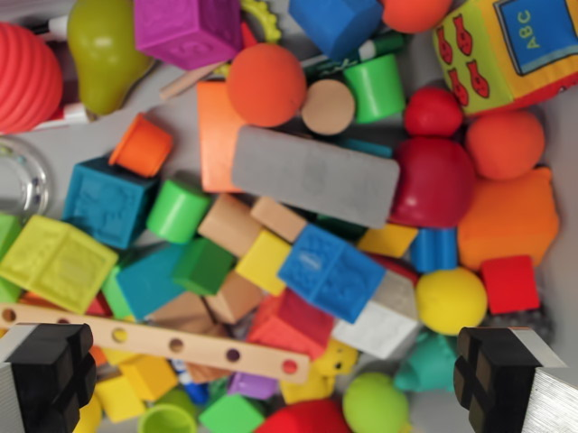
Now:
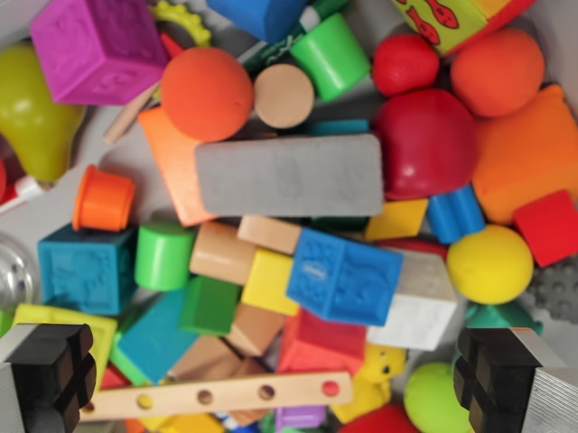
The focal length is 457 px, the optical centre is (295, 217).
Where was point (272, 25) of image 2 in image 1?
[339, 46]
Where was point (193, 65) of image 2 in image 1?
[267, 58]
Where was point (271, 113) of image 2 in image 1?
[313, 117]
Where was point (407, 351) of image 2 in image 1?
[359, 355]
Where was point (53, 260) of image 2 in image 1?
[83, 184]
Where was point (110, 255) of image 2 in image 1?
[136, 196]
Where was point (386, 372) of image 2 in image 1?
[337, 367]
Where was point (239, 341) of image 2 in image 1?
[219, 306]
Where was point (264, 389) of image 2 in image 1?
[231, 352]
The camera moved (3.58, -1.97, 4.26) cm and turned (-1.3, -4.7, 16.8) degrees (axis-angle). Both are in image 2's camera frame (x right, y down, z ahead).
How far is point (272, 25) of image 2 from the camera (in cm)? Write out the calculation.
Match in image 1: (339, 46)
Lens distortion: small
With the camera's turn undone = (339, 46) rotated by (1.3, 4.7, -16.8) degrees = (323, 22)
Parallax in x = 323 − 272 = 51 px
Pixels from centre = 323 − 295 = 28 px
Depth = (focal length × move right − pixels from centre × move ahead) ÷ parallax = (457 × 3.58 − 28 × 4.26) ÷ 51 = (1636.06 − 119.28) ÷ 51 = 1516.78 ÷ 51 = 29.7 cm
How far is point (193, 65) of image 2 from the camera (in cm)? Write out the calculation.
Match in image 1: (267, 58)
Lens distortion: small
With the camera's turn undone = (267, 58) rotated by (1.3, 4.7, -16.8) degrees = (258, 57)
Parallax in x = 258 − 193 = 65 px
Pixels from centre = 258 − 295 = -37 px
Depth = (focal length × move right − pixels from centre × move ahead) ÷ parallax = (457 × 3.58 − (-37) × 4.26) ÷ 65 = (1636.06 − (-157.62)) ÷ 65 = 1793.68 ÷ 65 = 27.6 cm
